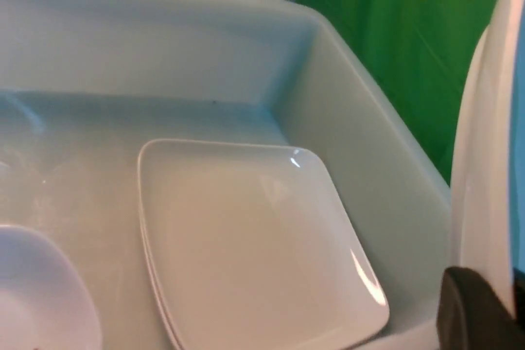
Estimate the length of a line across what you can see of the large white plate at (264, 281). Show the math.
True size ≈ 22.3 cm
Edge pixels: (145, 244), (359, 244)
Apparent size = 359 − 145 = 214 px
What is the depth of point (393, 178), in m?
0.47
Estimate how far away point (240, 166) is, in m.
0.47
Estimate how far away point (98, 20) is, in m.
0.41
